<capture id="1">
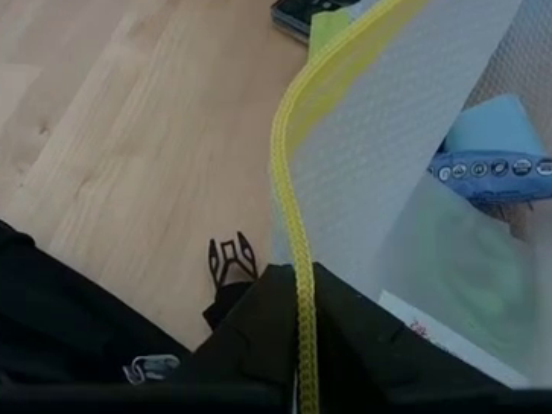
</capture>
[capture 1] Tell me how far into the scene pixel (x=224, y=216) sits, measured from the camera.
28.7 cm.
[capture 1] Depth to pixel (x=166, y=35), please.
37.5 cm.
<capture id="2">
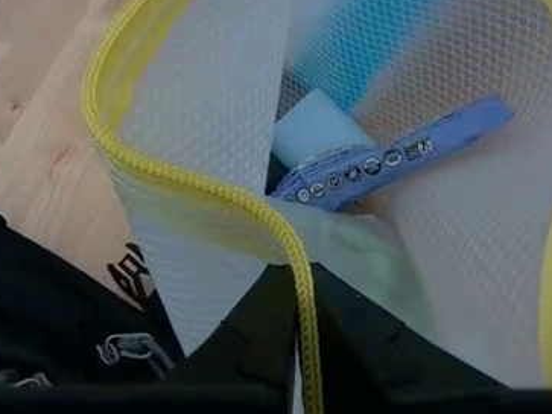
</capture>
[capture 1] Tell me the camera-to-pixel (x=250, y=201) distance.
29.0 cm.
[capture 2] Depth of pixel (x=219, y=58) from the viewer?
13.5 cm.
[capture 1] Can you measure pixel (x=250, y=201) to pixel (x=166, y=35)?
17.0 cm.
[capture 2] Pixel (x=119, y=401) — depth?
3.4 cm.
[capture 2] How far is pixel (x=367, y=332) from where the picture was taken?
7.2 cm.
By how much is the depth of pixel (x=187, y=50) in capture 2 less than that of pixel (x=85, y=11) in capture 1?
27.5 cm.
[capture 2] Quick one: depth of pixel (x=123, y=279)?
26.1 cm.
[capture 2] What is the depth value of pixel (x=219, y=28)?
13.5 cm.
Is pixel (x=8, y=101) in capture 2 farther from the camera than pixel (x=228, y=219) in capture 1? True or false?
True.
